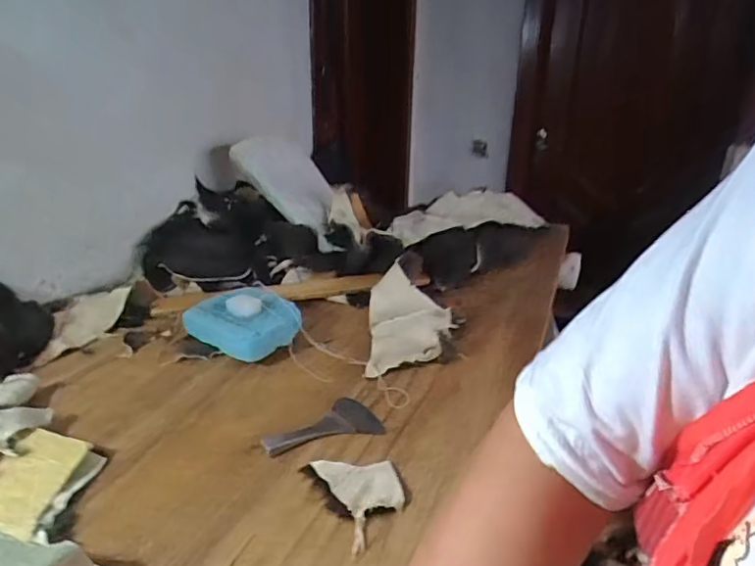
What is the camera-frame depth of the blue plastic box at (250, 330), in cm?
83.0
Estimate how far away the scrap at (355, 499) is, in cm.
54.7
